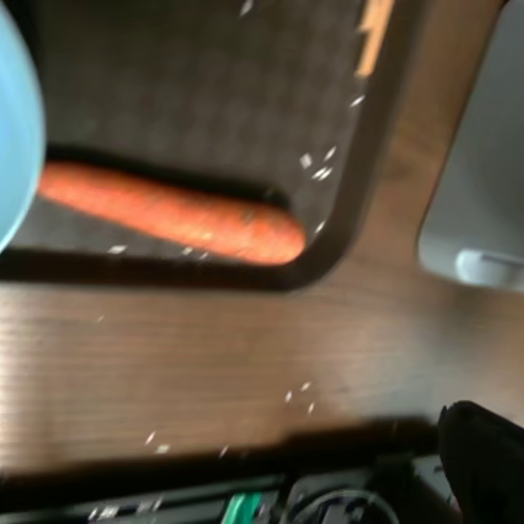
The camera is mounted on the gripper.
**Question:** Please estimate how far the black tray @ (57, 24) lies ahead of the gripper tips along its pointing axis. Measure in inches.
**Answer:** 5.2 inches

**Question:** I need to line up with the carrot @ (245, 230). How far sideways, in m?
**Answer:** Right by 0.013 metres

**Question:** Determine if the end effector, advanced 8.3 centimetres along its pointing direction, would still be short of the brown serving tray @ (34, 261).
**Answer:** Yes

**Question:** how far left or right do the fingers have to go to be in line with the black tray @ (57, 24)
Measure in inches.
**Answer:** Left by 2.4 inches

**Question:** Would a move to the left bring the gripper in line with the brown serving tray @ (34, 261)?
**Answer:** Yes

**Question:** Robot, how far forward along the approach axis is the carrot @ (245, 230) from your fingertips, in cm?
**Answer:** 13.1 centimetres

